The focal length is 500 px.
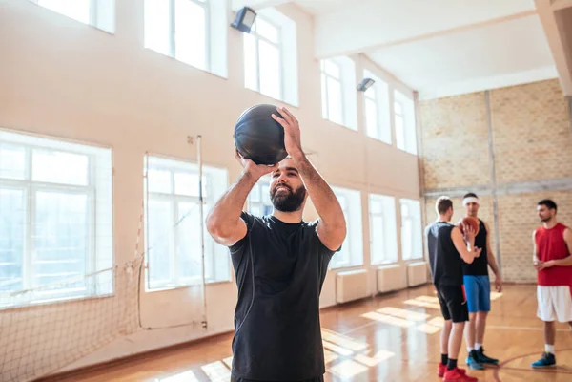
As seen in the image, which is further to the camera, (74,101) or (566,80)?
(566,80)

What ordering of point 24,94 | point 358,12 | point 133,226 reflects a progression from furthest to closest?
1. point 358,12
2. point 133,226
3. point 24,94

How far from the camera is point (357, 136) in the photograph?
1095 cm

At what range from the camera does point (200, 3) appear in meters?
7.30

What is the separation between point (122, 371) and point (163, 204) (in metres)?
2.28

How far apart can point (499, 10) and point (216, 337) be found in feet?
20.4

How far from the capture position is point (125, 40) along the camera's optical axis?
18.9 ft

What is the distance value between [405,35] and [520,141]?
19.8 ft

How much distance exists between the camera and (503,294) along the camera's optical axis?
1037cm

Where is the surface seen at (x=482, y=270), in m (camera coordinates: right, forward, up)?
(1.80, 4.55, -0.73)

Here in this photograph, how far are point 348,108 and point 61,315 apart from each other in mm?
7822

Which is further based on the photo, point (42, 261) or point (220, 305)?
point (220, 305)

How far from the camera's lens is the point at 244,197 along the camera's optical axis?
1.65 m

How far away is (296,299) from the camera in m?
1.74

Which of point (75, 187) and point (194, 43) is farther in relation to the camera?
point (194, 43)

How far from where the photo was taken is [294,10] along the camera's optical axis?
8.92 metres

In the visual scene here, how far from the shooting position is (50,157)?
5145mm

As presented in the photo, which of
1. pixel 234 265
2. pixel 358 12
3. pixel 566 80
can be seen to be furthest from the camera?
pixel 566 80

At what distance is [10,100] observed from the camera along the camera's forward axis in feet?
15.0

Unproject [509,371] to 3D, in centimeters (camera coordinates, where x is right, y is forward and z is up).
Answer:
(194, 432, -157)

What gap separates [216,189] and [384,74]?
7.22 m

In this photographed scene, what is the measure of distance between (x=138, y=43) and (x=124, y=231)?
2236mm

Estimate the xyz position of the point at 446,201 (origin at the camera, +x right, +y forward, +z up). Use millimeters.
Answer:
(1397, 4328, -87)
